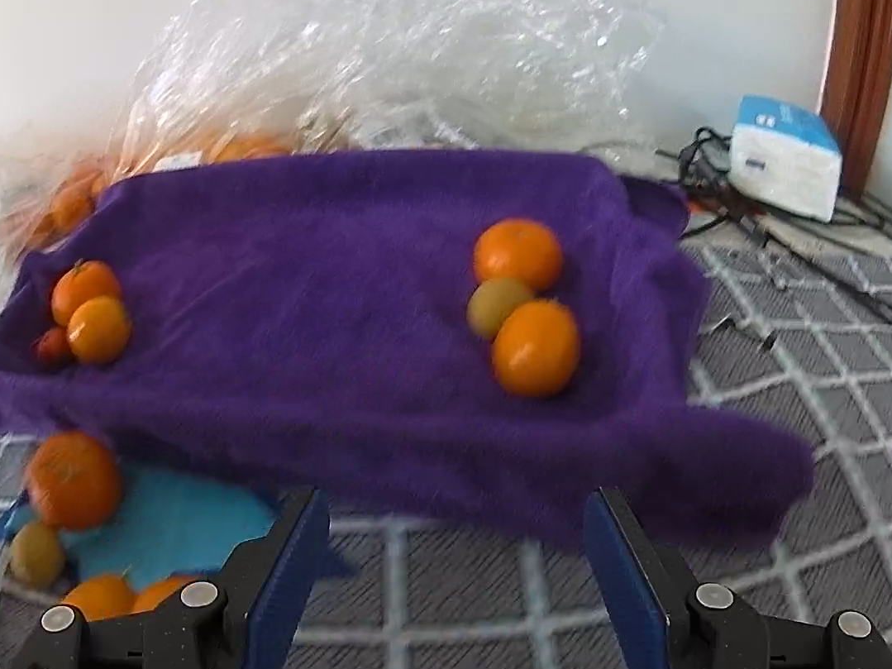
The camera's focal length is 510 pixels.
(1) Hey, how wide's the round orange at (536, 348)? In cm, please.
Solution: 3.2
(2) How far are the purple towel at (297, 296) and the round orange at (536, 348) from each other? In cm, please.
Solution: 12.7
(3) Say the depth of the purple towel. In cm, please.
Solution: 24.1
